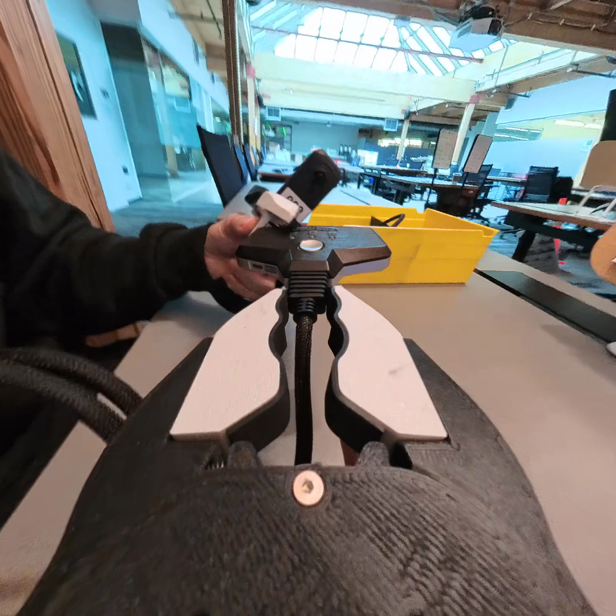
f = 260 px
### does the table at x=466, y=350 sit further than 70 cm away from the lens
Nope.

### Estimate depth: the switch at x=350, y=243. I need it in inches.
About 6.5 in.

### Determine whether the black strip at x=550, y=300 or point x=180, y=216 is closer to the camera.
The black strip at x=550, y=300.

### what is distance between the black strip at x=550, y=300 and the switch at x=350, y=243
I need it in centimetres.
About 49.5 cm.

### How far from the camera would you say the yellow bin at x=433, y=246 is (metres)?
About 0.431 m.

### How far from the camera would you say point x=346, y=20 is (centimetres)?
About 467.9 cm.

